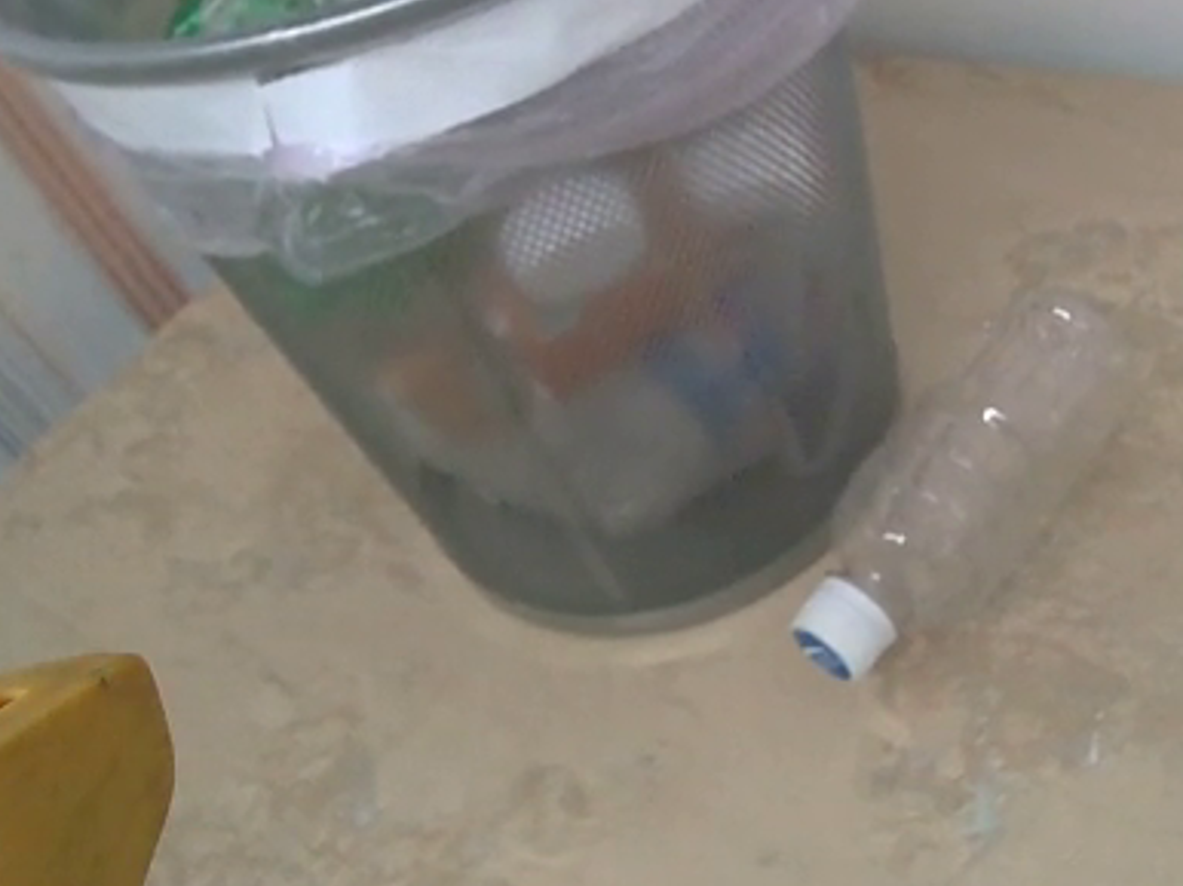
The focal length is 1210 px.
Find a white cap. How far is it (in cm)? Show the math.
Position in the image: (844, 626)
Endpoints: (809, 594), (876, 661)
Size in the image = sqrt((876 - 809)^2 + (661 - 594)^2) = 95 px
Real size: about 3.1 cm
Depth = focal length * real size / size in the image = 1210 * 3.1 / 95 = 39.5 cm
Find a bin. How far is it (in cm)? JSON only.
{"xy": [562, 308], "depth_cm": 33.9}
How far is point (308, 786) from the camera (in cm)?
45.1
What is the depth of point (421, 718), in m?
0.46
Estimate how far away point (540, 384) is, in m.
0.36
